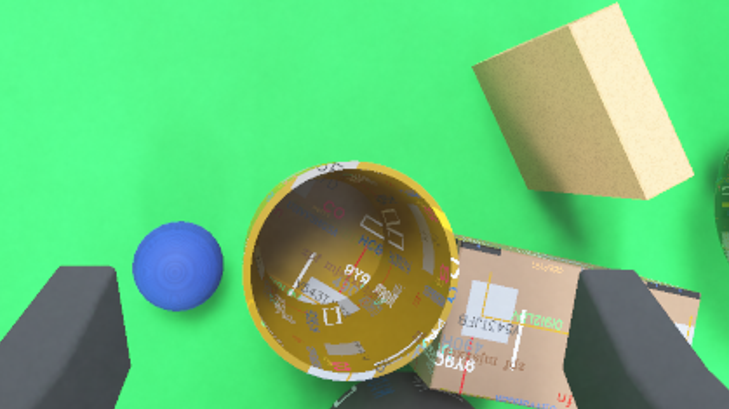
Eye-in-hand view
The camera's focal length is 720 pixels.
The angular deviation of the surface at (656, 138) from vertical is 90°.
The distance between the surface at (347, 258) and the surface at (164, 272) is 10 centimeters.
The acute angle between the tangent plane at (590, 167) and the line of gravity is 0°.
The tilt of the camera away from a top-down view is 10°.
